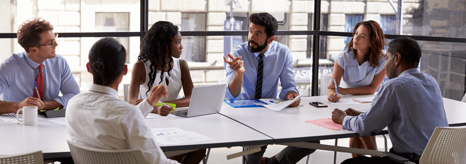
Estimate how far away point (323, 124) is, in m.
2.355
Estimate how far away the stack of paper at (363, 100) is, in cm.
312.1
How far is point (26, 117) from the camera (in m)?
2.178
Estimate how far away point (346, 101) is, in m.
3.071
